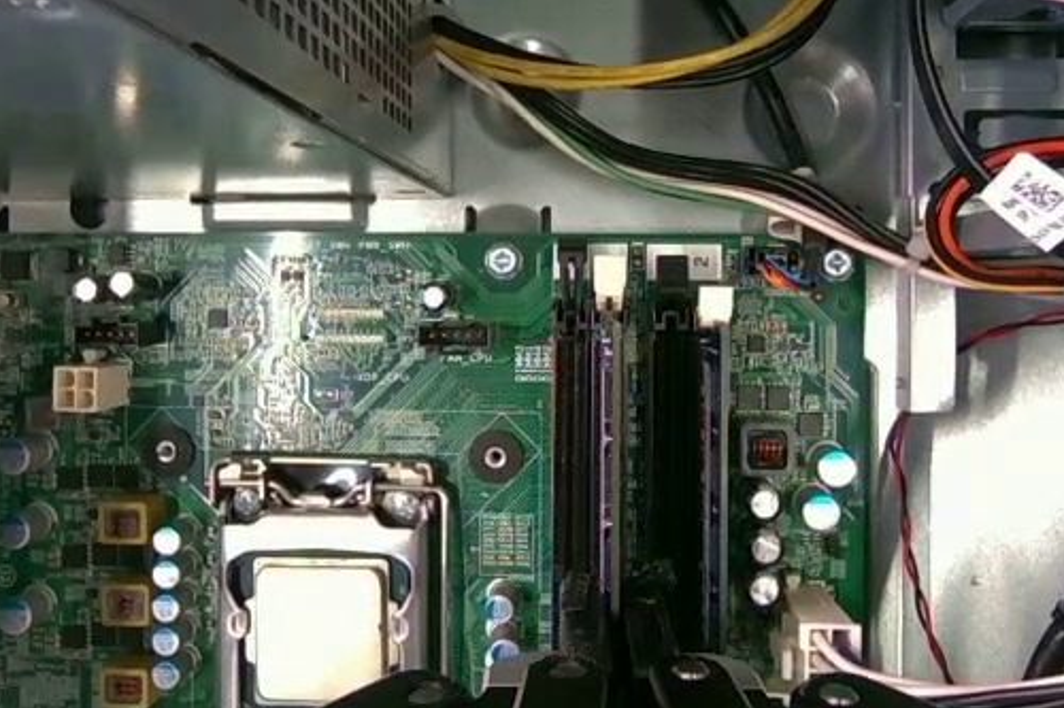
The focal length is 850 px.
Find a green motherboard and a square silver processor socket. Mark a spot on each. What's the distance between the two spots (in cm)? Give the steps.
Green motherboard: at (307, 334), depth ~ 18.9 cm
Square silver processor socket: at (320, 632), depth ~ 18.2 cm
Difference across the image ~ 6.4 cm
Depth difference = 18.9 - 18.2 = 0.7 cm
Distance = sqrt(difference across the image**2 + depth difference**2) = sqrt(6.4**2 + 0.7**2) = 6.4 cm
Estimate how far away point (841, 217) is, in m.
0.17
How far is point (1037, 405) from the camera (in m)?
0.19
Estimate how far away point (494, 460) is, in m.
0.18
